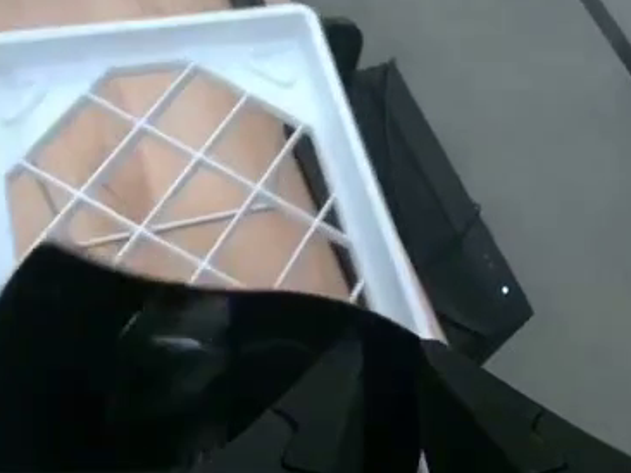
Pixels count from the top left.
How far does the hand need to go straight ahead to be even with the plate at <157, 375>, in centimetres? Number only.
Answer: 1.8
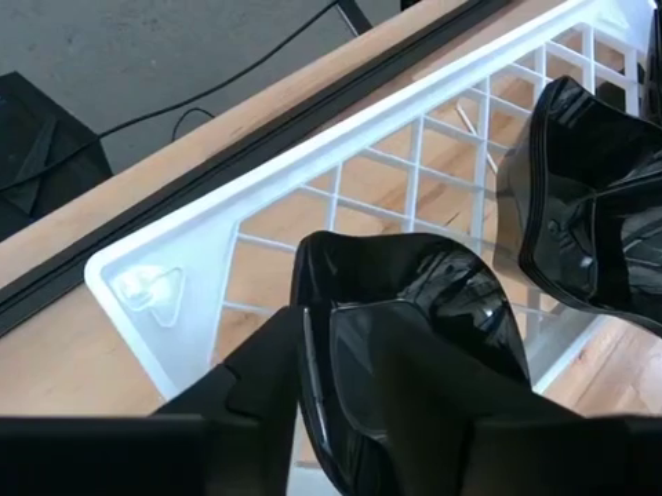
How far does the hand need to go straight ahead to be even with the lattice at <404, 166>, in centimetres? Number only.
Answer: 9.9
